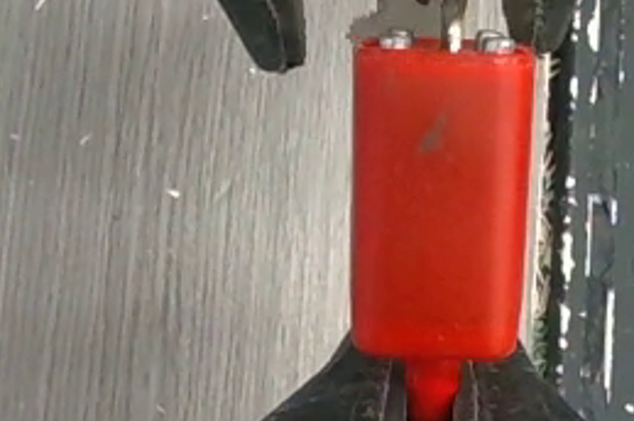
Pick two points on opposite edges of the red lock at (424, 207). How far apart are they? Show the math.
Real size ≈ 1.7 cm
Opposite edges: (354, 205), (528, 212)
Apparent size = sqrt((528 - 354)^2 + (212 - 205)^2) = 174 px
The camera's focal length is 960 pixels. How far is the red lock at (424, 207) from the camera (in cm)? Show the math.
Depth = focal length * real size / apparent size = 960 * 1.7 / 174 = 9.4 cm
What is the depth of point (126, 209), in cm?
31.3
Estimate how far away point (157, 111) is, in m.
0.318
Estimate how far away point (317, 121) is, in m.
0.332
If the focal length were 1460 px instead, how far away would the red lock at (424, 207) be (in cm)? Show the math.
Depth = focal length * real size / apparent size = 1460 * 1.7 / 174 = 14.3 cm
